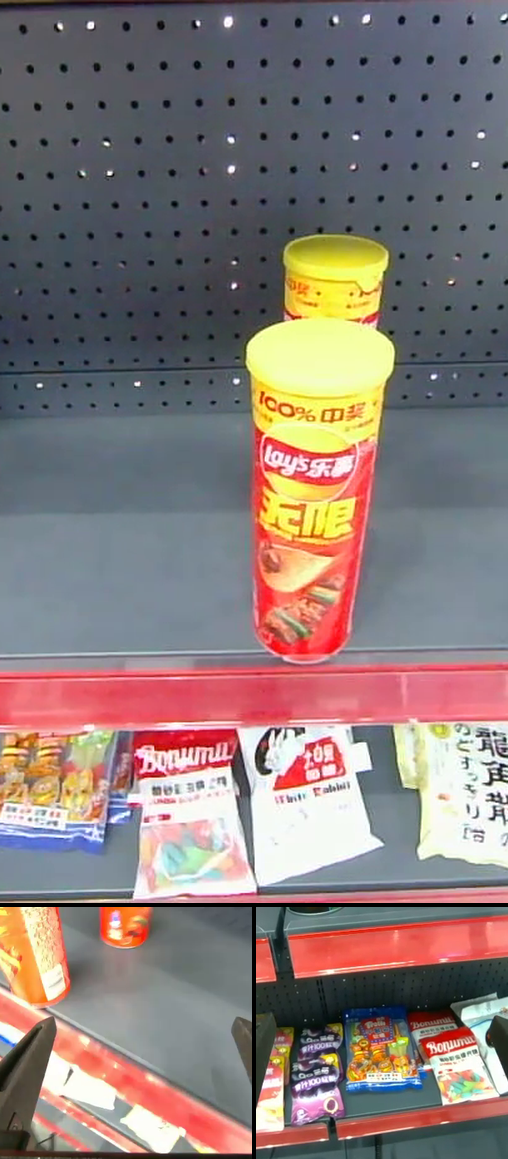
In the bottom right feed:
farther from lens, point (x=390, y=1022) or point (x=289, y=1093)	Point (x=390, y=1022)
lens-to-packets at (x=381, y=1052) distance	62.9 centimeters
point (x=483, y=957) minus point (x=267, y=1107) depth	-27.0 centimeters
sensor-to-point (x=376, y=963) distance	26.6 centimeters
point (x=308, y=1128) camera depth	54.5 centimeters
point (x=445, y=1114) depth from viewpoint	59.0 centimeters
